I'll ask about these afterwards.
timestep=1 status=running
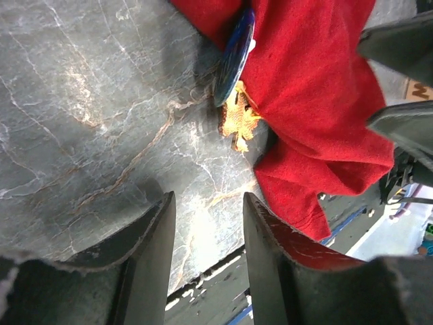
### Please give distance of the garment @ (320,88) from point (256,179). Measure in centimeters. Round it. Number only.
7

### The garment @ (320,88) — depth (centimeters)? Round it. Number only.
16

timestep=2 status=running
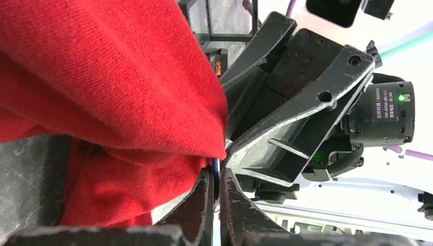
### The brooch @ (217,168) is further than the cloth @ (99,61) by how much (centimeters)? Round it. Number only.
5

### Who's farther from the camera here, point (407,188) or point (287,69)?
point (407,188)

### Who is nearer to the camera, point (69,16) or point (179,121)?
point (69,16)

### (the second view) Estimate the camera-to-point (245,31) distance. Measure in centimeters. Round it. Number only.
70

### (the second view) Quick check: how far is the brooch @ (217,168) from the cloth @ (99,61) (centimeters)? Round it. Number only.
7

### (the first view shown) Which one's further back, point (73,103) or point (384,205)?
point (384,205)

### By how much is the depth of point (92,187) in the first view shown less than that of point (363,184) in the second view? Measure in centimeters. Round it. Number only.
37

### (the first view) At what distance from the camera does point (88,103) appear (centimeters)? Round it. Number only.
11

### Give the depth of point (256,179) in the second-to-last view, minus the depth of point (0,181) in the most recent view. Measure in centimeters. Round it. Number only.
6

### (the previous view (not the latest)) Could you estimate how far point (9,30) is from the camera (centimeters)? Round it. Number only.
9

